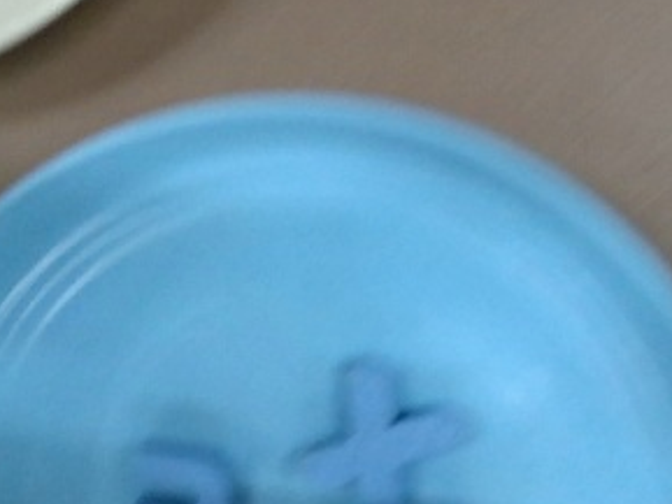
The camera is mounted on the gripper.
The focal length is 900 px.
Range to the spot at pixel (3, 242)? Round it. 8 inches
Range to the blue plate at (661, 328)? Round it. 7 inches
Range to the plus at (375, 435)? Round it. 8 inches
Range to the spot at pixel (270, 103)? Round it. 7 inches
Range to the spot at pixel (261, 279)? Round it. 8 inches
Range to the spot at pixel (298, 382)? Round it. 8 inches
